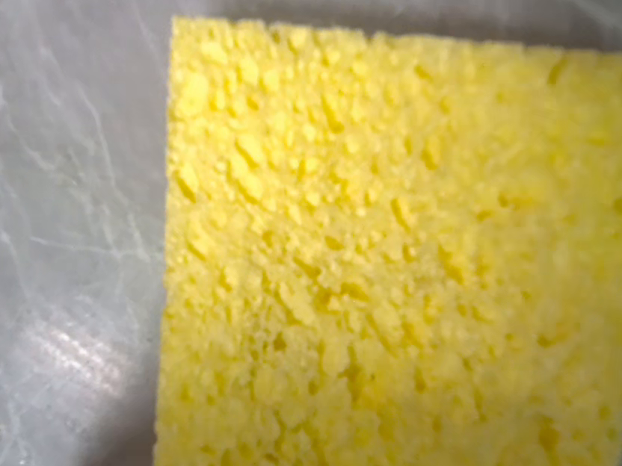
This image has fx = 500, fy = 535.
In this picture, how far from the camera is point (297, 272), in inches?
3.1

In this picture, how far from the camera is point (48, 330), in inches?
3.8

In this picture, how far from the camera is point (119, 205), in inches?
3.8

In this picture, how far from the camera is point (240, 179), in inches?
3.0

In this picture, how far from the camera is point (562, 408), in inches?
3.2

In this picture, how far from the camera is point (69, 429), in inches?
3.9

